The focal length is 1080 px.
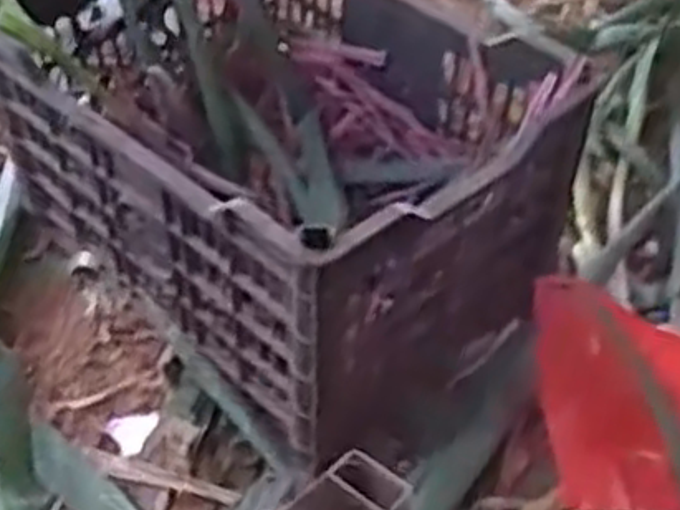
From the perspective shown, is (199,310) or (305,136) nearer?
(199,310)

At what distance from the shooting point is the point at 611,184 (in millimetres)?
1169

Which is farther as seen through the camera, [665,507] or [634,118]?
[634,118]

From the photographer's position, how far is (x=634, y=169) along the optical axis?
1182 millimetres

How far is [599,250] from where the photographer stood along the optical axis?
1092mm

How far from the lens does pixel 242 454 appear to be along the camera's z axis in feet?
3.03

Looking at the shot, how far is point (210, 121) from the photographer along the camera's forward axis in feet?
3.58

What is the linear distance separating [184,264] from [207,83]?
257mm

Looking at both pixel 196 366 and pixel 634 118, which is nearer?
pixel 196 366

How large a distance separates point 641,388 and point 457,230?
8.45 inches

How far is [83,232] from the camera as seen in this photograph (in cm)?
106.3

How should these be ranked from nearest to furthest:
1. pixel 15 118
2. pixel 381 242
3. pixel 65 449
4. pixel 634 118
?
pixel 381 242 < pixel 65 449 < pixel 15 118 < pixel 634 118

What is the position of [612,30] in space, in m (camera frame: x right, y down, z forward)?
(0.328, -0.269, 1.318)

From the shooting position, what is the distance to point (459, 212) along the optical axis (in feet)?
2.83

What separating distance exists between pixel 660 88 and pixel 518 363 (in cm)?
46.5

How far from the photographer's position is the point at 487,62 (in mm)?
970

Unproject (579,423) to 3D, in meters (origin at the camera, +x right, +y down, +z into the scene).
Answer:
(0.200, 0.140, 0.908)

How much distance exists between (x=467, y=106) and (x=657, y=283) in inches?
10.42

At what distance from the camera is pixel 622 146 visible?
120.2 cm

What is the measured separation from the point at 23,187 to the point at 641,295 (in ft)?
2.08

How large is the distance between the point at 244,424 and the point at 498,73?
0.38 m

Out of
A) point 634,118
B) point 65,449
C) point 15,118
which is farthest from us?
point 634,118

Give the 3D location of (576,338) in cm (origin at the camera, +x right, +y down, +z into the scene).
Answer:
(20.6, 7.3, 95.1)
